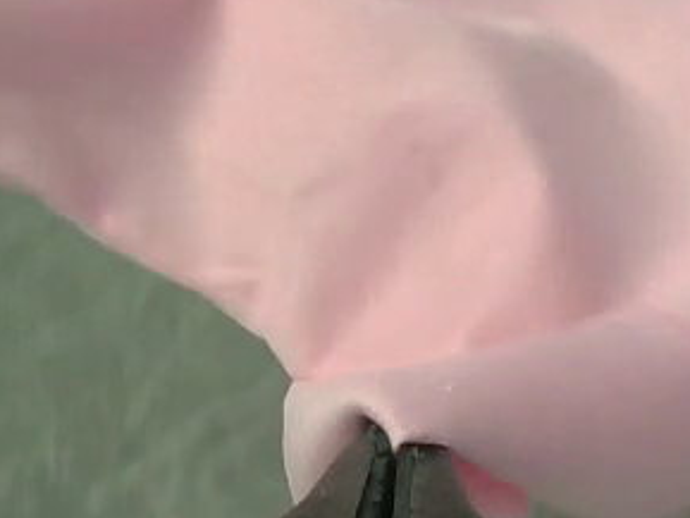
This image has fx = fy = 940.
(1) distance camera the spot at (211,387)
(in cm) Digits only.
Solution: 60.2
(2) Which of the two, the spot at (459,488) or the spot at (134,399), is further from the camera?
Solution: spot at (134,399)
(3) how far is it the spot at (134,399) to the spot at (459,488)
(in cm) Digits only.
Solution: 54.3
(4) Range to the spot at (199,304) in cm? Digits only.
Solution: 63.8
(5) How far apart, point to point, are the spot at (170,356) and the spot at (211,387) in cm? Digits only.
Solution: 4.3
